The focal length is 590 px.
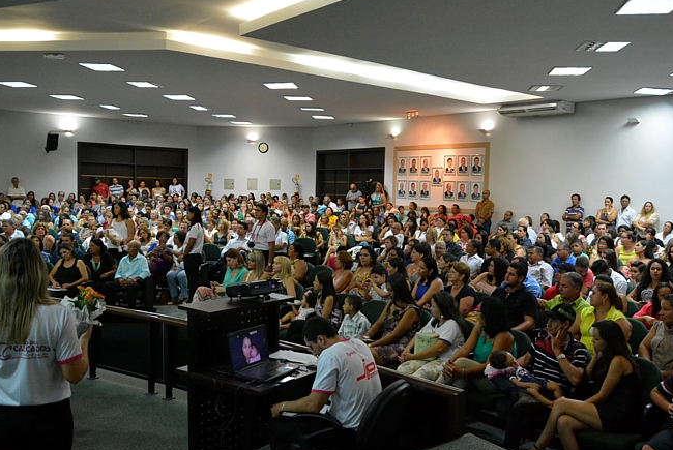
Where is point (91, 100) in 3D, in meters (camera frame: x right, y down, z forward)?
(-5.62, -2.85, 13.93)

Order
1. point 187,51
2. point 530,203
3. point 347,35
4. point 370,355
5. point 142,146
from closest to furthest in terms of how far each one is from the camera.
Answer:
1. point 370,355
2. point 347,35
3. point 187,51
4. point 530,203
5. point 142,146

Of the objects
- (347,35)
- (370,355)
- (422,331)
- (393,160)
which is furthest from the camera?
(393,160)

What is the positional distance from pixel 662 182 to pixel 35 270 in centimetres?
1115

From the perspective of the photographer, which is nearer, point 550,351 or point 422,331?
point 550,351

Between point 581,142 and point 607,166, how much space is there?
2.38ft

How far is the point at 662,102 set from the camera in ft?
34.8

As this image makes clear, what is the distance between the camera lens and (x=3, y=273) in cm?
225

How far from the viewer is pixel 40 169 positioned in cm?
1703

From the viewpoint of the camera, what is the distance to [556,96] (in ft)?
36.6

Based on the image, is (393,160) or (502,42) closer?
(502,42)

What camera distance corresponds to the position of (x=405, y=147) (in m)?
15.5

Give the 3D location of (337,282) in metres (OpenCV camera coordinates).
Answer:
(0.01, 0.63, 6.39)

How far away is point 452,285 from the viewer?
5.26m

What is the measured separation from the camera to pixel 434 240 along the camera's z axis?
9.24 meters

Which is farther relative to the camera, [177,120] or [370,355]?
[177,120]

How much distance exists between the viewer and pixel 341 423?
3.04m

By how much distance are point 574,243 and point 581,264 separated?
5.23 feet

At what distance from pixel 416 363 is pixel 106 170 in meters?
16.4

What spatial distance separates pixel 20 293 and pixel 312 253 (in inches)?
290

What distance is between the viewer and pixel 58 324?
2295 mm

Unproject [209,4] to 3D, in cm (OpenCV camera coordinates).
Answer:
(-146, -255, 696)

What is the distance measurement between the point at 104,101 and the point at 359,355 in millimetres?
12747
